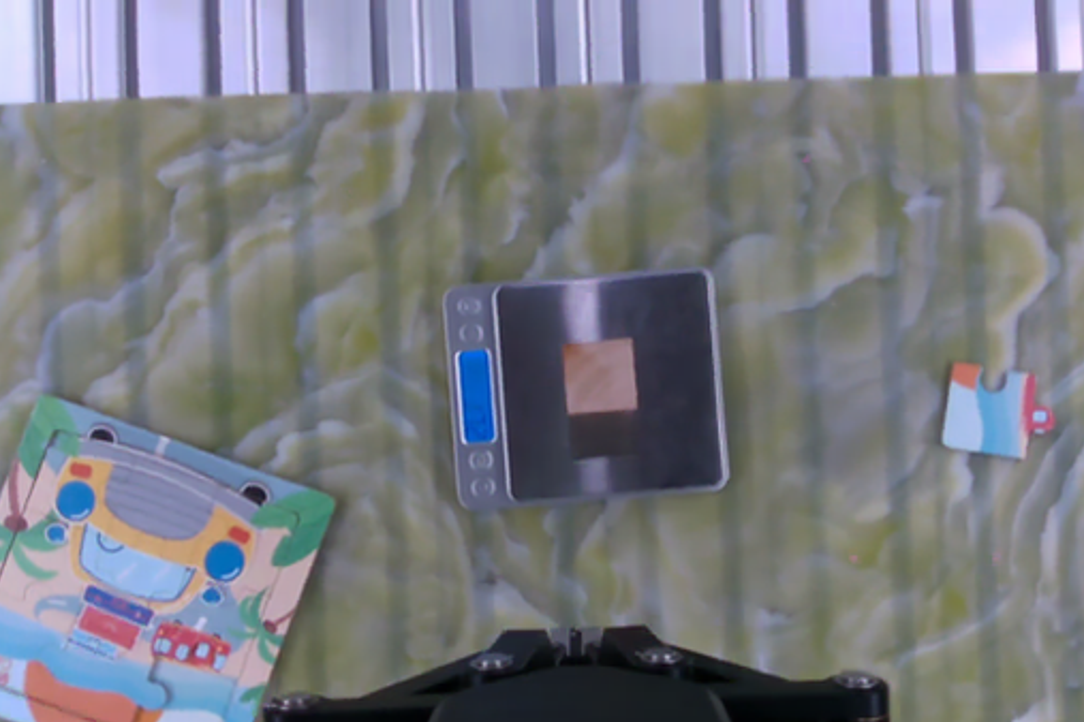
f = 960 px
Is the breadth of the tiny tan-orange cube smaller than 0.07 meters? (Y/N)
Y
